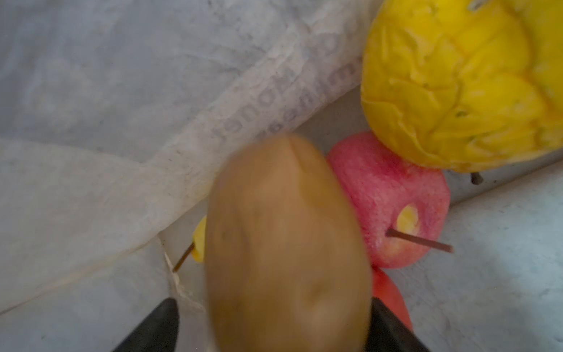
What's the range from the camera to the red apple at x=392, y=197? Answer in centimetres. 9.8 cm
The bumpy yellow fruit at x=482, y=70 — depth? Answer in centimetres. 5.7 cm
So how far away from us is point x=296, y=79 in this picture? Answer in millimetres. 99 mm
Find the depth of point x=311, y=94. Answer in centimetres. 10.9 cm
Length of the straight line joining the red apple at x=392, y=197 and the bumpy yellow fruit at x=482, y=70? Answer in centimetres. 5.1 cm
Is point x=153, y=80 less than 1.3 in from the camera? No
